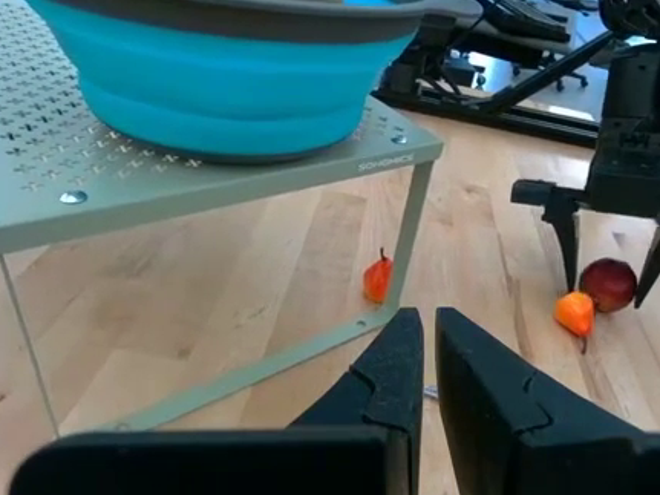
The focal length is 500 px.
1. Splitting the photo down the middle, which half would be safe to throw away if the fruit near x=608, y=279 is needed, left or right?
left
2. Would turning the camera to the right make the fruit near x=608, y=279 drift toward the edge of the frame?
no
